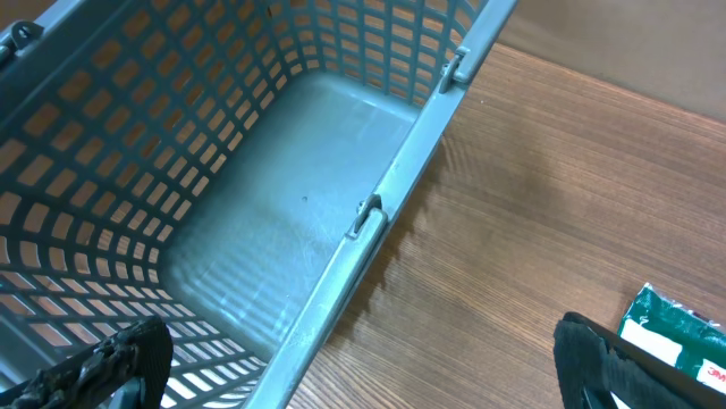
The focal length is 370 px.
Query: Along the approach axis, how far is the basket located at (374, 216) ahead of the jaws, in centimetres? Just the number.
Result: 8.4
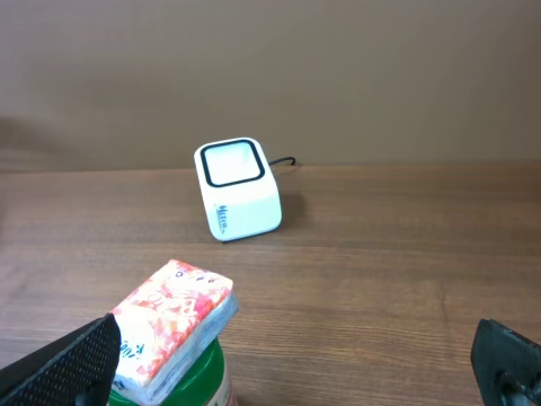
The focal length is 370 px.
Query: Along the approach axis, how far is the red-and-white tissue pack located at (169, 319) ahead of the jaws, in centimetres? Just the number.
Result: 7.2
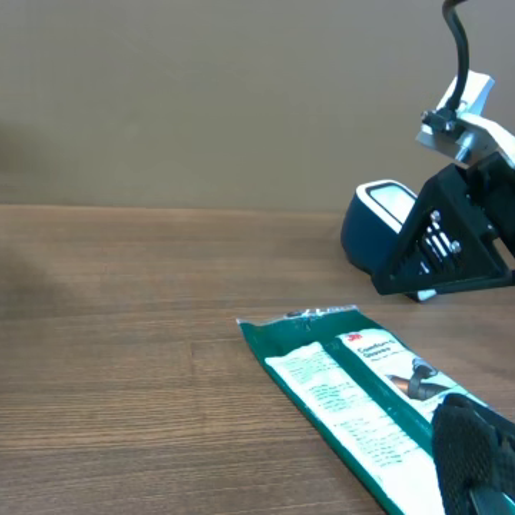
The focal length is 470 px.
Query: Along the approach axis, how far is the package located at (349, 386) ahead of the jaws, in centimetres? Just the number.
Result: 19.7
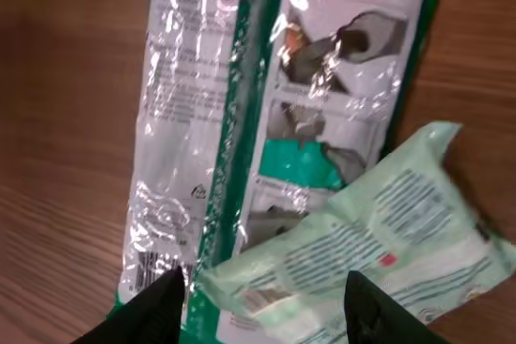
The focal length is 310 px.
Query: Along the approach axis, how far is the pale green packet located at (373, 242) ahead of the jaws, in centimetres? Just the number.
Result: 3.0
